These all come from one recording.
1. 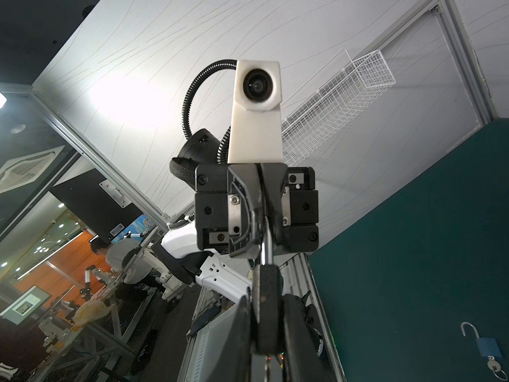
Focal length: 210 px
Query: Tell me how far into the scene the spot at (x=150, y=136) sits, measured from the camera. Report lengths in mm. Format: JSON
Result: {"value_mm": 688}
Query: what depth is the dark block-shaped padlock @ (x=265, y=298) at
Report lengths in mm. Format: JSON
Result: {"value_mm": 85}
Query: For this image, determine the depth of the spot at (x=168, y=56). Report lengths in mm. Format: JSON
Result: {"value_mm": 612}
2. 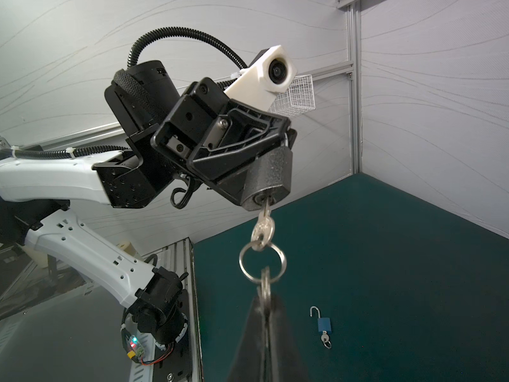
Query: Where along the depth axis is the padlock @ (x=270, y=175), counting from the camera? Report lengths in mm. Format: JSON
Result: {"value_mm": 112}
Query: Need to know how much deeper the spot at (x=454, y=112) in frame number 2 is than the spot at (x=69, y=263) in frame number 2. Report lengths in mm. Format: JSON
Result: {"value_mm": 112}
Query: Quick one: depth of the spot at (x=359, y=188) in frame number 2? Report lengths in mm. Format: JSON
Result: {"value_mm": 784}
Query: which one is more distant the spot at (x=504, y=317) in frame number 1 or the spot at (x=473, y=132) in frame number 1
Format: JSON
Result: {"value": "spot at (x=473, y=132) in frame number 1"}
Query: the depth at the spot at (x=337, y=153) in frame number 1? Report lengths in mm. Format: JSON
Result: {"value_mm": 684}
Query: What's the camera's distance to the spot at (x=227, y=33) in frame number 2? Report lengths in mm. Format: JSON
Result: {"value_mm": 596}
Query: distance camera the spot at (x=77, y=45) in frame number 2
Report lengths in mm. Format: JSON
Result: {"value_mm": 521}
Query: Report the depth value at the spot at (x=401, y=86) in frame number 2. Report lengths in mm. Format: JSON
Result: {"value_mm": 604}
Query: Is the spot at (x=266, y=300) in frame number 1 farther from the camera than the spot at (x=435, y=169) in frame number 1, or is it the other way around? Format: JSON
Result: {"value": "spot at (x=435, y=169) in frame number 1"}
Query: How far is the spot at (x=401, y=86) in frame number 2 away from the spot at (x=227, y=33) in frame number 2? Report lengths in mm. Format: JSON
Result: {"value_mm": 530}
